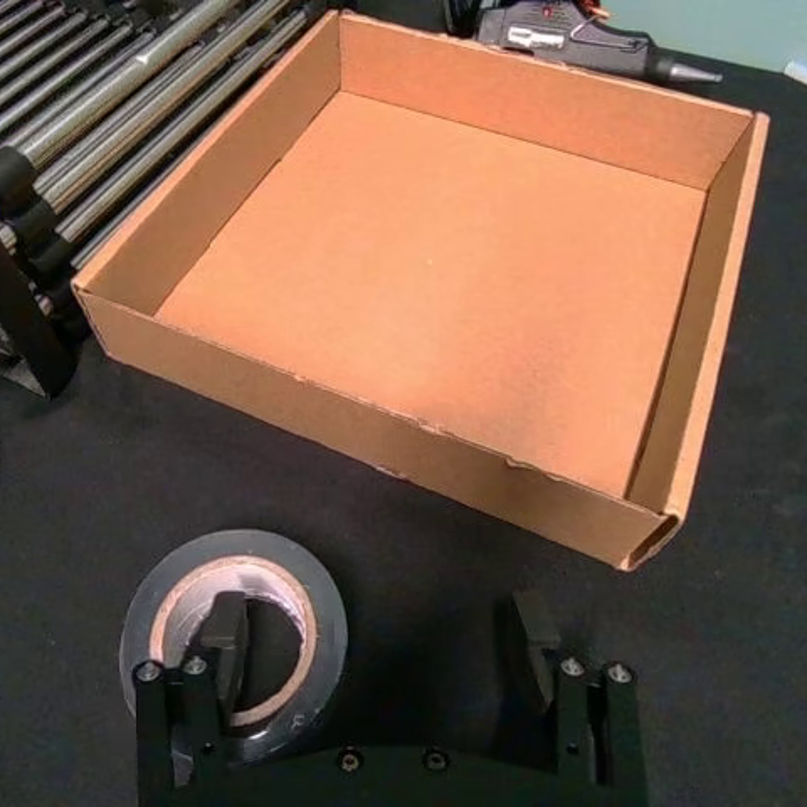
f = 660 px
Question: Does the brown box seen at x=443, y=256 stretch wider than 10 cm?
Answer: yes

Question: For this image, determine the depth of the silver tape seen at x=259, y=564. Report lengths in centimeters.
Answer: 19.1 cm

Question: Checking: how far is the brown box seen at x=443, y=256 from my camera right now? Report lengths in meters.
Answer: 0.280 m

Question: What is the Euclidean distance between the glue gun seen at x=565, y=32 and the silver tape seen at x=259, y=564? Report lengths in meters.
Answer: 0.306 m

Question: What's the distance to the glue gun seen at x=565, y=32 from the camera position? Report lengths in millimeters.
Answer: 332 mm

